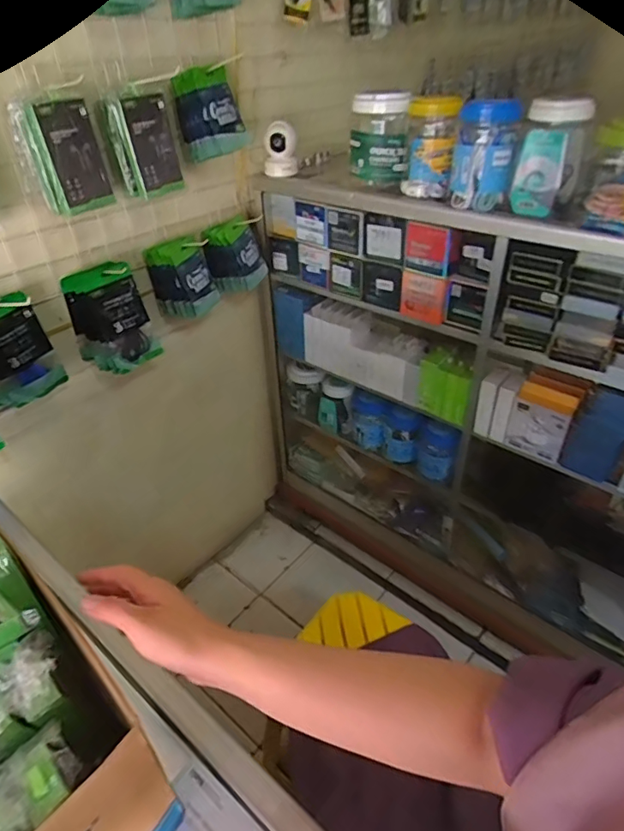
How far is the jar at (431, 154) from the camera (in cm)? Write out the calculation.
Endpoints: (437, 95), (421, 199)
True size ≈ 19.3 cm
Size in pixels = √((437 − 421)² + (199 − 95)²) = 105 px
Focal length ≈ 500 px
Distance = focal length × true size / size in pixels = 500 × 19.3 / 105 = 91.9 cm
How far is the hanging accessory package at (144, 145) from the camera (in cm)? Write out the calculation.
Endpoints: (130, 92), (154, 196)
True size ≈ 19.3 cm
Size in pixels = √((154 − 130)² + (196 − 92)²) = 107 px
Distance = focal length × true size / size in pixels = 500 × 19.3 / 107 = 90.2 cm
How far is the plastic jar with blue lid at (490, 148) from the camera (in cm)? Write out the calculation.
Endpoints: (494, 99), (475, 212)
True size ≈ 19.4 cm
Size in pixels = √((494 − 475)² + (212 − 99)²) = 115 px
Distance = focal length × true size / size in pixels = 500 × 19.4 / 115 = 84.3 cm
